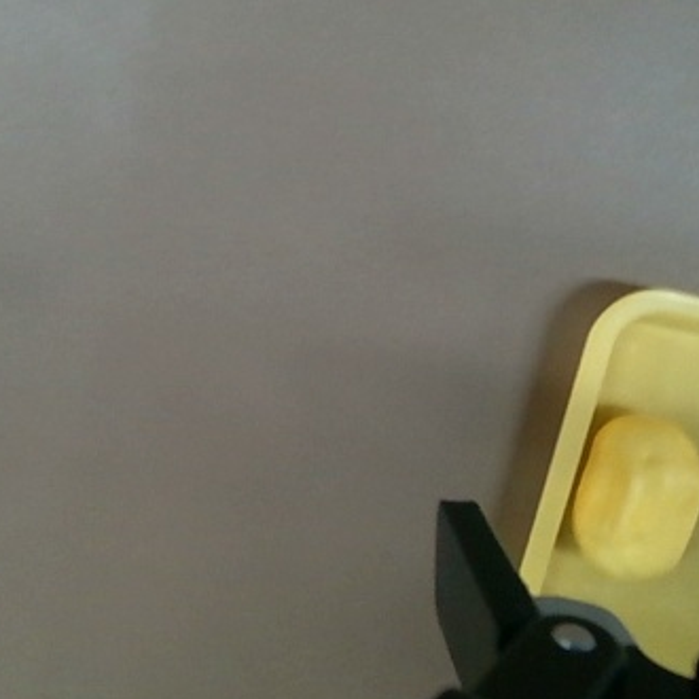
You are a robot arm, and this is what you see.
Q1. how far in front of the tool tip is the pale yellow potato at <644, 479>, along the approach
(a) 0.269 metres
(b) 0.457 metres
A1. a

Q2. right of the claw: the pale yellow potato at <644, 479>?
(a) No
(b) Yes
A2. b

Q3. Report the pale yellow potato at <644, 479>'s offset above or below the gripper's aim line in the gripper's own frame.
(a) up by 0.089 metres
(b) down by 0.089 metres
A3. b

